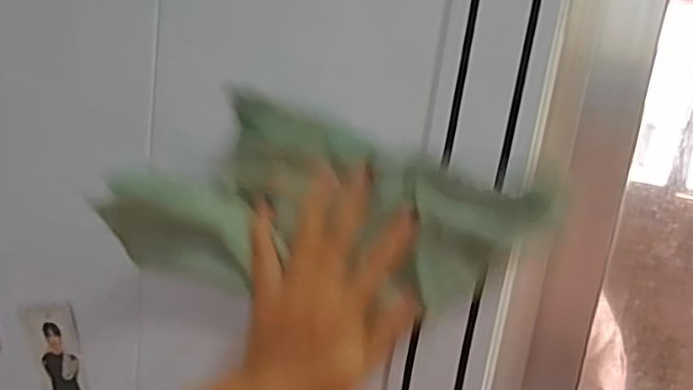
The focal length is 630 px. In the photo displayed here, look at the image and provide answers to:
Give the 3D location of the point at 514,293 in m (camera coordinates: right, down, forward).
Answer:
(0.140, 0.082, 0.522)

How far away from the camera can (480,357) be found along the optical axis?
0.410 metres

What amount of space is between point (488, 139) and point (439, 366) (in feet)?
0.509

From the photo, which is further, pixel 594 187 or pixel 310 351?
pixel 594 187

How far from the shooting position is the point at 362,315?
0.399 metres

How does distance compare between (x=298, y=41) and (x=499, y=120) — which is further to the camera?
(x=298, y=41)

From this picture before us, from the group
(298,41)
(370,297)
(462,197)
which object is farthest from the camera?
(298,41)

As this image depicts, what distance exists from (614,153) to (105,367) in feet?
1.562

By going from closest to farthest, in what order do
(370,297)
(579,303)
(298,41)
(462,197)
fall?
(462,197) → (370,297) → (298,41) → (579,303)

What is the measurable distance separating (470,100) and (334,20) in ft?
0.539

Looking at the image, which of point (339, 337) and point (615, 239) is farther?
point (615, 239)

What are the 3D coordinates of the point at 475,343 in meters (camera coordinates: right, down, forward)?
(0.084, 0.097, 0.410)

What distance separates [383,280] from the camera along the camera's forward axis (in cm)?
40.0

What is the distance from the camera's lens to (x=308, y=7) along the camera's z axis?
0.496 meters

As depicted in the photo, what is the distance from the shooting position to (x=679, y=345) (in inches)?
21.14

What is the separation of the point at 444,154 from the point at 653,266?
25.6 centimetres

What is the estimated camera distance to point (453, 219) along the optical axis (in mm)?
371

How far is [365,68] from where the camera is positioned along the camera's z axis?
0.508 metres

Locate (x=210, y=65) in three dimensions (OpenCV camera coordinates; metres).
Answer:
(-0.105, -0.101, 0.486)

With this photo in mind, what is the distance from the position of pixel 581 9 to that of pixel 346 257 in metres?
0.258

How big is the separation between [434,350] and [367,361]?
0.160 feet

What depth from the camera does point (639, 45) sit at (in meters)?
0.493

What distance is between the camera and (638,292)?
53.8 cm
